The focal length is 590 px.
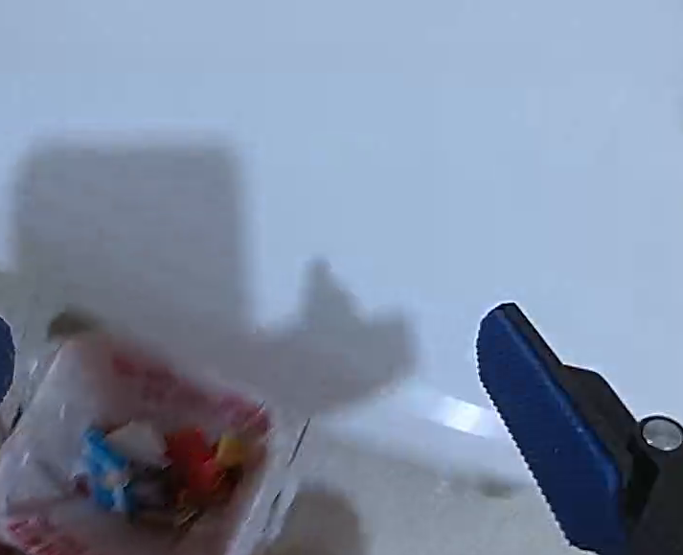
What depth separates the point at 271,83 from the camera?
26.9cm

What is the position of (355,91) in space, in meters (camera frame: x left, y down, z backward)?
(-0.008, -0.089, -0.274)

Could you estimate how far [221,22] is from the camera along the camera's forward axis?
10.93 inches

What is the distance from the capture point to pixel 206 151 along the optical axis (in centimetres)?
25.3

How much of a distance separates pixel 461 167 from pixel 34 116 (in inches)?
8.07

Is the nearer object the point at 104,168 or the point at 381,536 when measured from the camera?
the point at 104,168

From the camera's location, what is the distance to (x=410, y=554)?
0.688 meters

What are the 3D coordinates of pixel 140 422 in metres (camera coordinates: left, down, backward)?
(0.221, 0.173, -0.635)

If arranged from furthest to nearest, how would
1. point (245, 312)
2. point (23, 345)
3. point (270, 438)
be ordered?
point (23, 345) → point (270, 438) → point (245, 312)

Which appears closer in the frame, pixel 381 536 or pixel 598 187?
pixel 598 187

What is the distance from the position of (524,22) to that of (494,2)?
0.070ft

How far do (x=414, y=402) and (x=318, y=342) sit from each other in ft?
0.149

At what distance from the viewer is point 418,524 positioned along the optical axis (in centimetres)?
70.1

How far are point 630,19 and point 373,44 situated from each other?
0.184 m

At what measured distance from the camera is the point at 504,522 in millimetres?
714

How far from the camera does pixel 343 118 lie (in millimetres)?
269

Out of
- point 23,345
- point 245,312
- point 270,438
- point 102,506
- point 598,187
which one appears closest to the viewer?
point 245,312

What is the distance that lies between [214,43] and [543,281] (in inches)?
7.74

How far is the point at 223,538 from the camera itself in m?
0.464

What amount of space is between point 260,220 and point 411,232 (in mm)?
65

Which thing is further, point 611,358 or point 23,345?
point 23,345

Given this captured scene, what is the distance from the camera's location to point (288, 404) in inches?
8.86

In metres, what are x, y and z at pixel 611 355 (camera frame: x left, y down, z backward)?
(-0.123, 0.040, -0.249)
